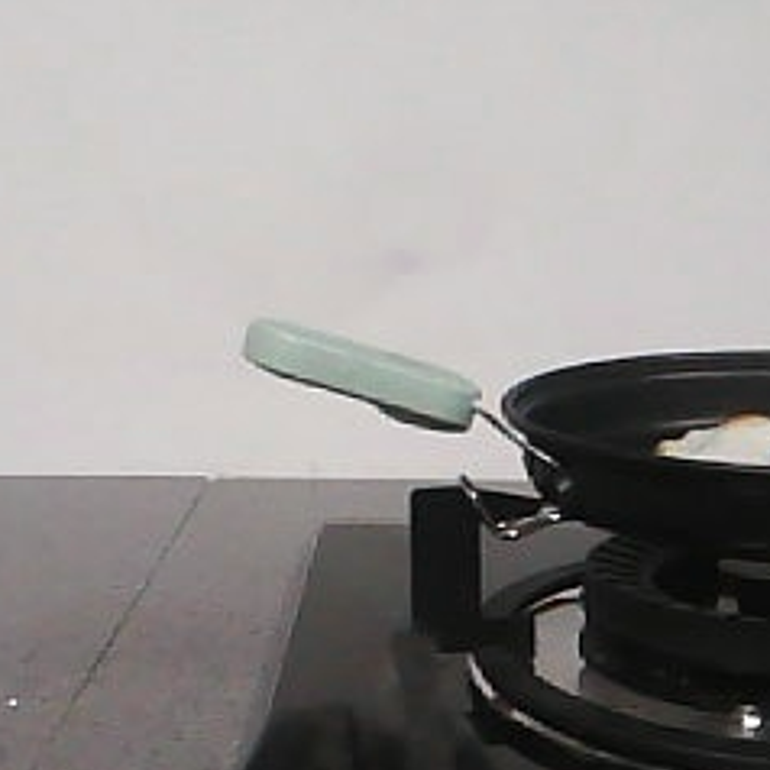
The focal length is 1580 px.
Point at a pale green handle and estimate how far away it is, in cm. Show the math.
Position in the image: (425, 396)
Endpoints: (246, 335), (473, 411)
Apparent size = √((473 - 246)² + (411 - 335)²) = 239 px
True size ≈ 6.2 cm
Depth = focal length × true size / apparent size = 1580 × 6.2 / 239 = 41.0 cm
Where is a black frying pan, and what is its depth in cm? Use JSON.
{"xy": [596, 396], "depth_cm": 51.5}
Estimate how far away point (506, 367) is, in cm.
74.8
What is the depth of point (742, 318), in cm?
73.7
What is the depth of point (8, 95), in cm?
72.3
